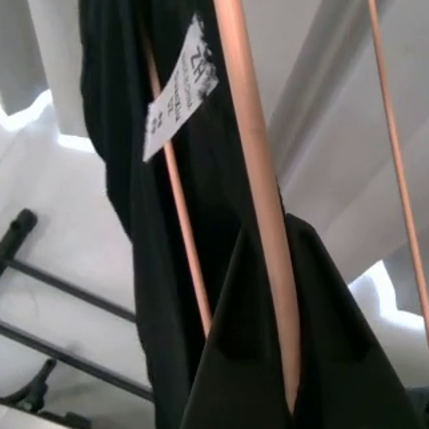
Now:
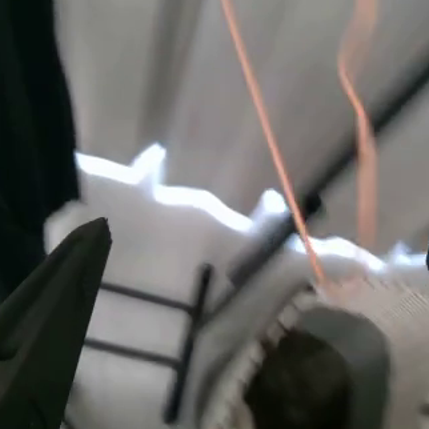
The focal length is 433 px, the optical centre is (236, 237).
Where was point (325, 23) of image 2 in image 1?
out of view
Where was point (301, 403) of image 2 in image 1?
out of view
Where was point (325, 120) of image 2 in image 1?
out of view
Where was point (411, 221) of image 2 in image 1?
out of view
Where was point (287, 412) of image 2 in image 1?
out of view
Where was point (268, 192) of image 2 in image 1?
[373, 264]
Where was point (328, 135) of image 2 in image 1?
out of view
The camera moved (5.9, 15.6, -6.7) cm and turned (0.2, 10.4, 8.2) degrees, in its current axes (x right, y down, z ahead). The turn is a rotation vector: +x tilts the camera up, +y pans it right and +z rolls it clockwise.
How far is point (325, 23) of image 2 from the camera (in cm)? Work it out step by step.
In image 1: out of view, so can't triangulate
Depth by eye ≈ 69.8 cm
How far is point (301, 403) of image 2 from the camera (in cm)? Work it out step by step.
In image 1: out of view, so can't triangulate
Depth by eye ≈ 108.4 cm
